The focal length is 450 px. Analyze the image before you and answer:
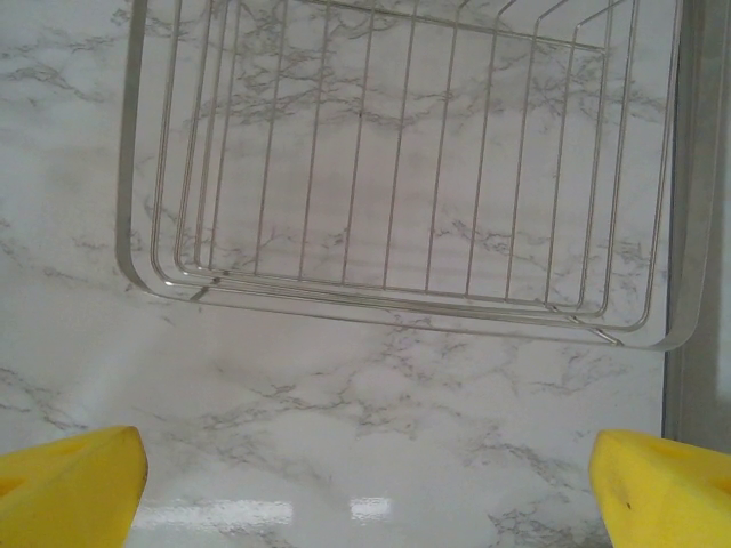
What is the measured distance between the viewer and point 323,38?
33.5 centimetres

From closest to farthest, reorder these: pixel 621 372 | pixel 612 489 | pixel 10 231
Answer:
pixel 612 489 → pixel 10 231 → pixel 621 372

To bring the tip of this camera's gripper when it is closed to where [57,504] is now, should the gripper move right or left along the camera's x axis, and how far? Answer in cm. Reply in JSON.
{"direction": "left", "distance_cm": 4.8}

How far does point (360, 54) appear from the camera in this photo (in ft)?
1.112

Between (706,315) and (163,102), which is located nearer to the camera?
(163,102)

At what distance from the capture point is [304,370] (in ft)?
1.097

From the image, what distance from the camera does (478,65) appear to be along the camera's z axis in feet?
1.144

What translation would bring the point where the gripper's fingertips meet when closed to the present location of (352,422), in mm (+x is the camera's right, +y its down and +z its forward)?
(-10, 74, 245)

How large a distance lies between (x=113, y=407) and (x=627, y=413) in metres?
0.397

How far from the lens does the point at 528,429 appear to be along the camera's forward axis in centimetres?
35.4

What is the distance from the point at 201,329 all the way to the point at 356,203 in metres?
0.147

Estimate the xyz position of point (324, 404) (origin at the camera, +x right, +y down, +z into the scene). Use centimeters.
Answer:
(-3.0, 9.5, 33.6)

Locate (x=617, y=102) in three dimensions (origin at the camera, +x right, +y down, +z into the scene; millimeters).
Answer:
(205, -143, 362)

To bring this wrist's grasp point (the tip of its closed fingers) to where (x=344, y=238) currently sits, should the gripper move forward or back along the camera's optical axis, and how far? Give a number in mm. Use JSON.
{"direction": "forward", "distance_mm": 244}

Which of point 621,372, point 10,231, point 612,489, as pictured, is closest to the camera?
point 612,489

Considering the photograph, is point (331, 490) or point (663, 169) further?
point (663, 169)

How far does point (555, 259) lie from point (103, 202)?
1.124ft

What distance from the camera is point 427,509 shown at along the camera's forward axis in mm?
345

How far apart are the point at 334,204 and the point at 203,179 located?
96 millimetres

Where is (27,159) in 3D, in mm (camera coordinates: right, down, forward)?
(-237, -83, 313)

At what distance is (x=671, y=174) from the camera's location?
0.367 m

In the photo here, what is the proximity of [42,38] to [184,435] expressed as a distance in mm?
300

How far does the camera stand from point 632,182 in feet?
1.191

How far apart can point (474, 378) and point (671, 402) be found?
0.562 ft

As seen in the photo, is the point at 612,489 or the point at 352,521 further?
the point at 352,521

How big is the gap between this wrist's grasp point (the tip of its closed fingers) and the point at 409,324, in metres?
0.252

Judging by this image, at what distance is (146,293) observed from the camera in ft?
1.057
